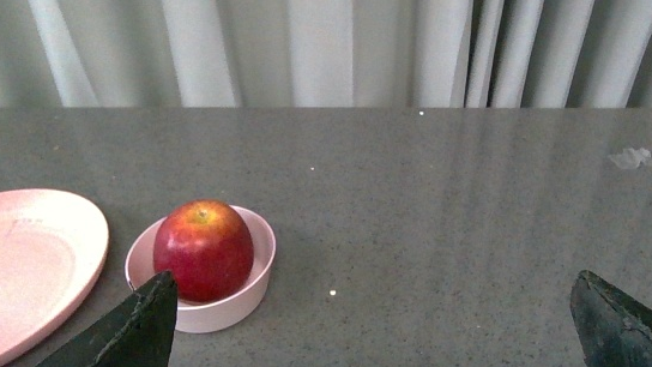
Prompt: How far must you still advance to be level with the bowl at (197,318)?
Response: 17.6 cm

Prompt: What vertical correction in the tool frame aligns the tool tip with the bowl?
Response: Down by 19.7 cm

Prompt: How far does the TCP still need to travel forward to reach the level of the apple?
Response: 20.2 cm

